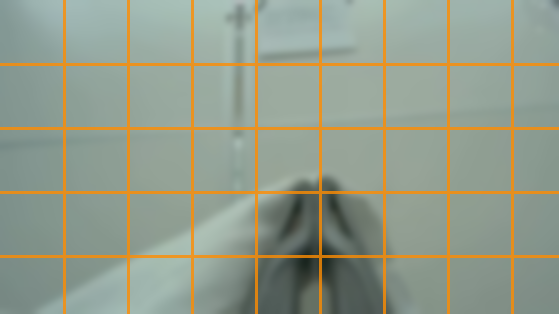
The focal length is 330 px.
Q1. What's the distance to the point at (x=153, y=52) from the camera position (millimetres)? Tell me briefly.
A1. Roughly 1045 mm from the viewpoint.

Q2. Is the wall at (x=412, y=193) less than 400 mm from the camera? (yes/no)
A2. No.

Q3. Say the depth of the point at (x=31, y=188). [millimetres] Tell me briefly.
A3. About 904 mm.

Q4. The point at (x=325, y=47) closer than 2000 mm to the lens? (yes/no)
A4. Yes.

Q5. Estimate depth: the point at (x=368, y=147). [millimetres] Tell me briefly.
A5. 901 mm from the camera.

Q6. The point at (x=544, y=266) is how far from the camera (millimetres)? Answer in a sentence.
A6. The point at (x=544, y=266) sits about 740 mm away.

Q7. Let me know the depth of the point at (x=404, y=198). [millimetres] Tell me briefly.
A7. Close to 841 mm.

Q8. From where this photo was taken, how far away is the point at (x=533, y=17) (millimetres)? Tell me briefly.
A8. 994 mm, roughly.

